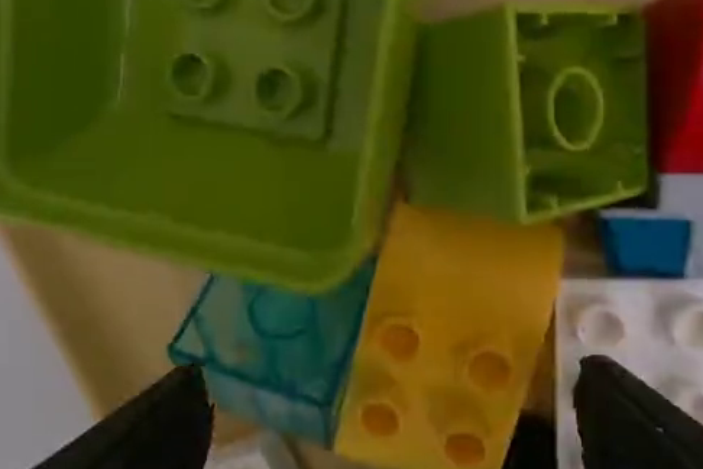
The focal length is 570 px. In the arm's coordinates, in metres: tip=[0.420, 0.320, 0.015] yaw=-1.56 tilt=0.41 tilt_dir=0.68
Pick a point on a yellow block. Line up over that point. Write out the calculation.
Yellow block: pixel (463, 342)
Spot straight below the gripper: (412, 357)
Offset right in the picture ≈ 0.009 m
Offset up in the picture ≈ 0.004 m
Picture right, in the arm's axes = (cos(yaw), sin(yaw)) = (cos(-1.56), sin(-1.56)) = (0.011, -1.000)
Picture up, in the arm's axes = (-sin(yaw), cos(yaw)) = (1.000, 0.011)
Move = offset right × picture right + offset up × picture up = 0.009 × (0.011, -1.000) + 0.004 × (1.000, 0.011) = (0.004, -0.009) m
Goal = tip + move = (0.420, 0.320) + (0.004, -0.009) = (0.424, 0.311) m
Length of the move = √(0.004² + (-0.009)²) = 0.010 m
Lined up before moving (within 0.02 m)? 0.010 < 0.02, so yes
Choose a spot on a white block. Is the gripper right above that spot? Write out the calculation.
White block: pixel (647, 361)
Spot straight below the gripper: (412, 357)
Offset right in the picture ≈ 0.043 m
Offset up in the picture ≈ 0.000 m
Picture right, in the arm's axes = (cos(yaw), sin(yaw)) = (cos(-1.56), sin(-1.56)) = (0.011, -1.000)
Picture up, in the arm's axes = (-sin(yaw), cos(yaw)) = (1.000, 0.011)
Move = offset right × picture right + offset up × picture up = 0.043 × (0.011, -1.000) + 0.000 × (1.000, 0.011) = (0.000, -0.043) m
Goal = tip + move = (0.420, 0.320) + (0.000, -0.043) = (0.420, 0.277) m
Length of the move = √(0.000² + (-0.043)²) = 0.043 m
Lined up (within 0.02 m)? 0.043 ≥ 0.02, so no
